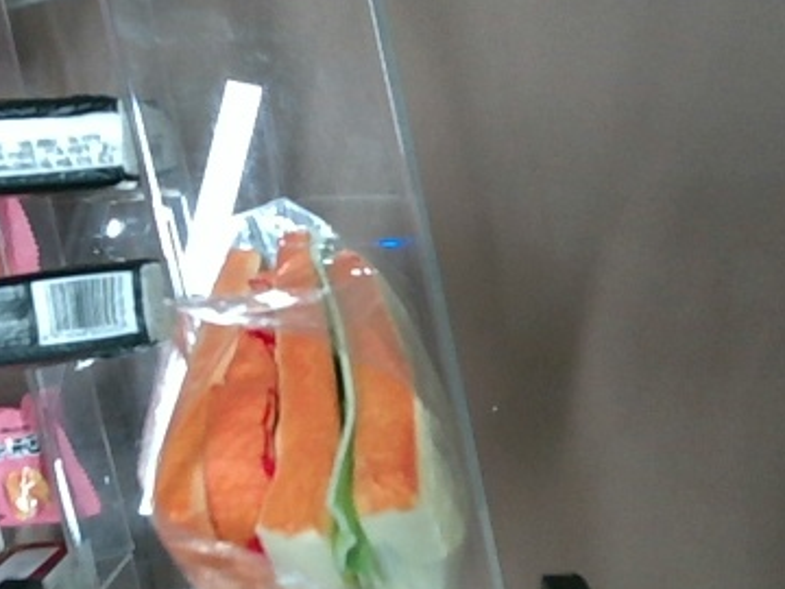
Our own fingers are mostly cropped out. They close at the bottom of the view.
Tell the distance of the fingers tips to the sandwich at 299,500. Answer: 1 in away.
